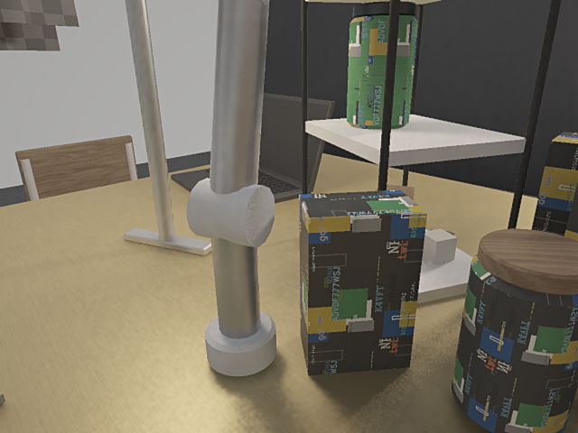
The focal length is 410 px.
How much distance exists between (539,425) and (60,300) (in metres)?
0.519

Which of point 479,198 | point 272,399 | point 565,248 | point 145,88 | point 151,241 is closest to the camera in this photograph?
point 565,248

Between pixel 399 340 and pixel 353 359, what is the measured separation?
46 millimetres

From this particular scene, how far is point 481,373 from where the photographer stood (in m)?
0.312

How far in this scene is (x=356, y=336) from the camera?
37.5 cm

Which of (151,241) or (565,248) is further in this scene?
(151,241)

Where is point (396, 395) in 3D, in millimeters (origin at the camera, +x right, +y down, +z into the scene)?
(95, 158, 363)

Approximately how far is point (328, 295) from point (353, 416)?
101 mm

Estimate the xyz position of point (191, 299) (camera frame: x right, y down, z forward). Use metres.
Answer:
(-0.121, 0.103, 0.514)

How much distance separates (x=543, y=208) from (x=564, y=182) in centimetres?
3.7

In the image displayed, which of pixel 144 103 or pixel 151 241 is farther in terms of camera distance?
pixel 151 241

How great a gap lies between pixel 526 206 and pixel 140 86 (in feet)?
2.392

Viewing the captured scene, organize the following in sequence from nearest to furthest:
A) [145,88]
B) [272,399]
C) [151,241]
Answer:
1. [272,399]
2. [145,88]
3. [151,241]

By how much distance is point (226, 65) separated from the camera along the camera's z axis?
1.054 ft

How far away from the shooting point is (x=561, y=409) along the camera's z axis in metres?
0.301

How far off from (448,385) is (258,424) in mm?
174

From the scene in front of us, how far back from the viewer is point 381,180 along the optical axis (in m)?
0.417

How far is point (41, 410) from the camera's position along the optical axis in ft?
1.159

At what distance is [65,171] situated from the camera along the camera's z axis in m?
1.557

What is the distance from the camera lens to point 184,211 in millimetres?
808

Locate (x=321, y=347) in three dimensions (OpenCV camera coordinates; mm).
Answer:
(30, 120, 376)

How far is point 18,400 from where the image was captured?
14.37 inches
